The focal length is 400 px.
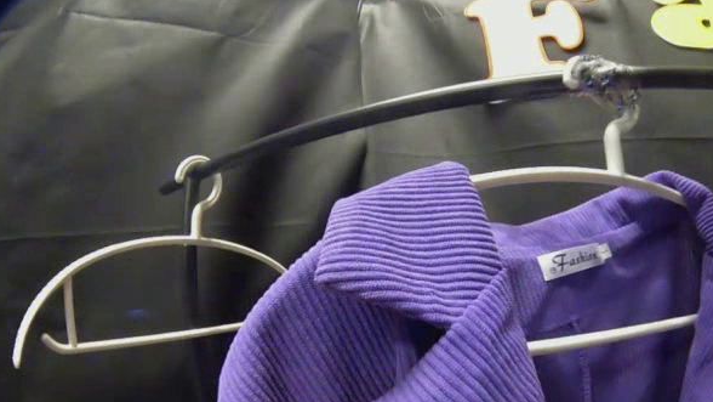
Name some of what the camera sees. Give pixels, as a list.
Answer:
- bare white plastic clothes hanger (129, 248)

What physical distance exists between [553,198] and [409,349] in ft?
1.67

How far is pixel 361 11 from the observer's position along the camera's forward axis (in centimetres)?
96.8

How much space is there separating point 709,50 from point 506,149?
42.5 cm

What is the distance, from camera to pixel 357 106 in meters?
0.81

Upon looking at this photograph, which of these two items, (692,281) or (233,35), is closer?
(692,281)

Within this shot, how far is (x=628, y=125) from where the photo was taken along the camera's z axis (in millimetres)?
185

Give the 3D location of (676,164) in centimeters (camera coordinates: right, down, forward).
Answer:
(43.3, -8.9, 41.3)

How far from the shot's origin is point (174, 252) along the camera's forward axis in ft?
1.54

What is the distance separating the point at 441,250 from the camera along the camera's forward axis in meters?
0.12

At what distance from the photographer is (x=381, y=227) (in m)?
0.13

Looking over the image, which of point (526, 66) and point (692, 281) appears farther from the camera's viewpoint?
point (526, 66)

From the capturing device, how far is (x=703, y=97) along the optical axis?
1.311 ft

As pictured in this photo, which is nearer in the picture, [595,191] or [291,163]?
[595,191]

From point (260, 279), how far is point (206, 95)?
0.34m

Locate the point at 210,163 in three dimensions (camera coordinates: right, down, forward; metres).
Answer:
(-0.145, -0.048, 0.365)

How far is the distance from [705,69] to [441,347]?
0.798ft

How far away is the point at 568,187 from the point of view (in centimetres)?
52.2
